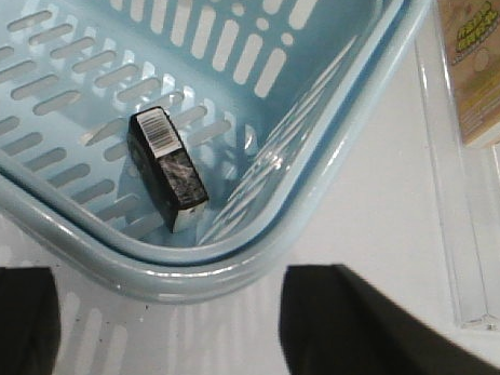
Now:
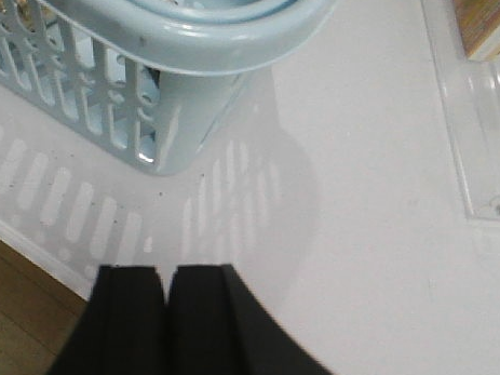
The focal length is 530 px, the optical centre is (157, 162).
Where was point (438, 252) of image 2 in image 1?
hidden
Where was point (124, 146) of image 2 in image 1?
hidden
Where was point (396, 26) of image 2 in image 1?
[393, 108]
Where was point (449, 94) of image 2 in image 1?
[444, 186]
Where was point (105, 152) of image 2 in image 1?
hidden
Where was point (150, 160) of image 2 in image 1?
hidden
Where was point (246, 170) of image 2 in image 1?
hidden
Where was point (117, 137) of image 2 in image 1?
hidden
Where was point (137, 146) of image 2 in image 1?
hidden
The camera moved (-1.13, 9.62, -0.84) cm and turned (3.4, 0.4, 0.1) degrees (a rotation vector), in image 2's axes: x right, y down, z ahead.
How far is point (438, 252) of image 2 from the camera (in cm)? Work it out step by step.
In image 1: hidden, so can't triangulate
Depth by eye ≈ 36.0 cm
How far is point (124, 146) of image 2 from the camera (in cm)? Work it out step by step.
In image 1: hidden, so can't triangulate
Depth by eye ≈ 35.0 cm
